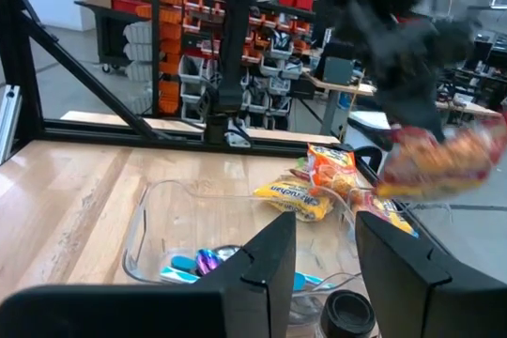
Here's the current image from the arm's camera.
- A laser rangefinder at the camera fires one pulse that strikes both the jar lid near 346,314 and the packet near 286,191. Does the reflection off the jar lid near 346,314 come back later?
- No
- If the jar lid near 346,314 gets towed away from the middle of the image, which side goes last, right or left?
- Left
